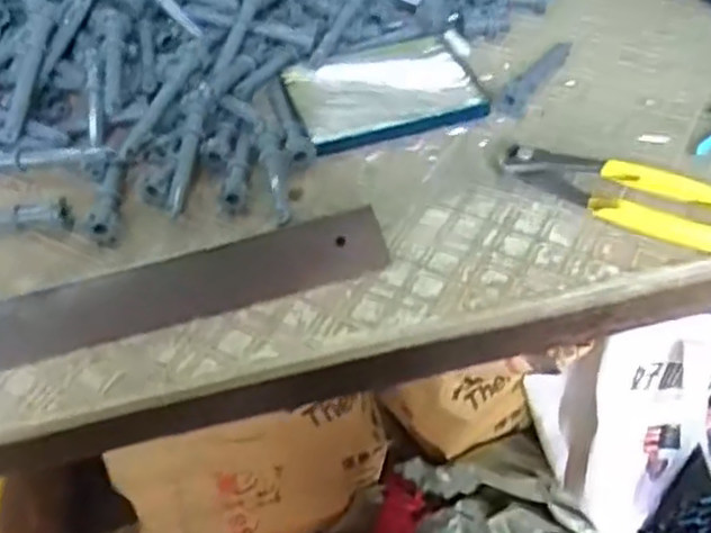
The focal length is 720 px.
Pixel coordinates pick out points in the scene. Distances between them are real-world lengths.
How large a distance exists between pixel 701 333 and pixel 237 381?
512mm

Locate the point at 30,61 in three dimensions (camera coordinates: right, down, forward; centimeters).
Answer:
(-20.9, -13.2, 46.5)

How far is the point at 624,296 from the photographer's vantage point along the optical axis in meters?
0.40

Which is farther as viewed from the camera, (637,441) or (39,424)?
(637,441)

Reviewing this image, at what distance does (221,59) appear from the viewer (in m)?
0.50

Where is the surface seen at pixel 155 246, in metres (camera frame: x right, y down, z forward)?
(-0.117, -0.012, 0.424)

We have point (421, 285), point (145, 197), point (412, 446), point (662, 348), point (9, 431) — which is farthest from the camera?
point (412, 446)

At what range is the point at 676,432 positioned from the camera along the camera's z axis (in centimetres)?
75.8

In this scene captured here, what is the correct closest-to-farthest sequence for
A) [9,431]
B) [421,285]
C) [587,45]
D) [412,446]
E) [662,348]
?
[9,431] < [421,285] < [587,45] < [662,348] < [412,446]

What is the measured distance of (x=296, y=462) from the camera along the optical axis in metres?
0.92

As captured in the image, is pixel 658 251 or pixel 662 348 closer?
pixel 658 251

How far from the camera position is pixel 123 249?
425 mm

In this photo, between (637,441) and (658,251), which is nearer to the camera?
(658,251)

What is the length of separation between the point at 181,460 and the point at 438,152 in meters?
0.64

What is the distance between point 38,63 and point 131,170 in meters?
0.10

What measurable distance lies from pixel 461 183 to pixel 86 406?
0.820ft

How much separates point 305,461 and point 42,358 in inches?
23.78

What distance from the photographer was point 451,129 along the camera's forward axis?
482mm

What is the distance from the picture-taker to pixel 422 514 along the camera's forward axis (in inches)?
38.90

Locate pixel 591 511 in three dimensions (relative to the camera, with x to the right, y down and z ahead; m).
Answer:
(0.262, 0.272, 0.804)

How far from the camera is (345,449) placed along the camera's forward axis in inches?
36.44

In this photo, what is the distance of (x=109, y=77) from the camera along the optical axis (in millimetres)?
469

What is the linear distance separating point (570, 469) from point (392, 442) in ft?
0.98
